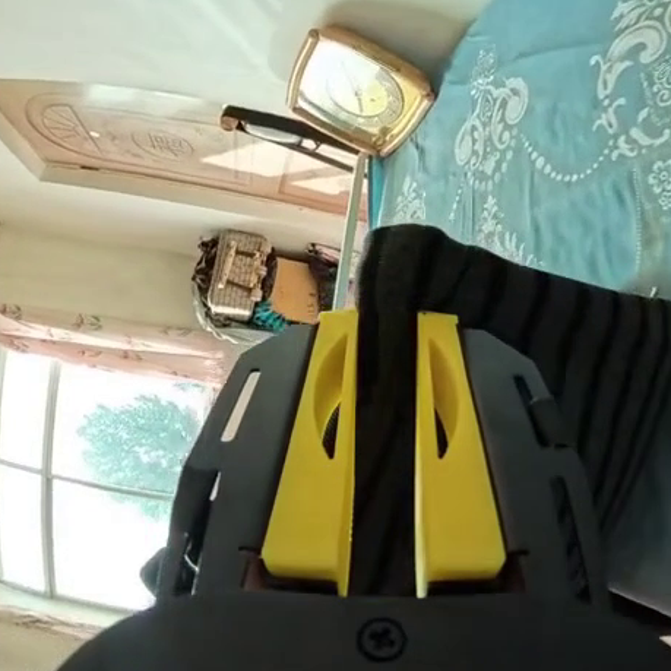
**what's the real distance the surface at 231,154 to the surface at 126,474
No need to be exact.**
roughly 121 in

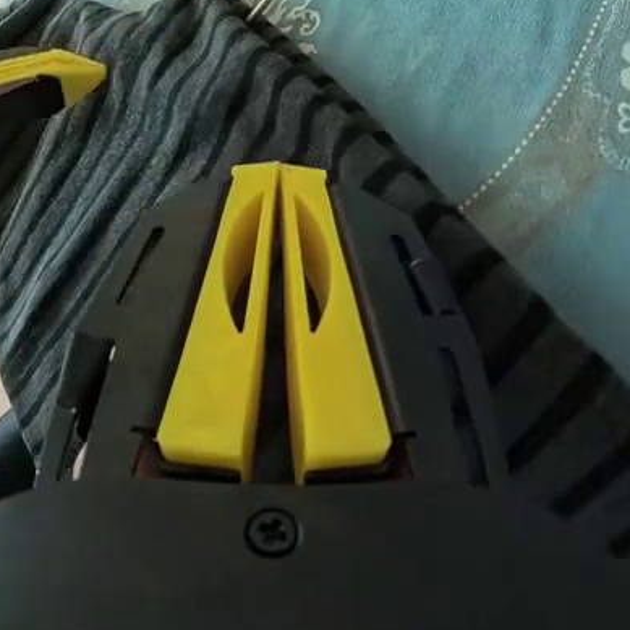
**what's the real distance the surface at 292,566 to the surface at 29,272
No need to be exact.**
roughly 16 in

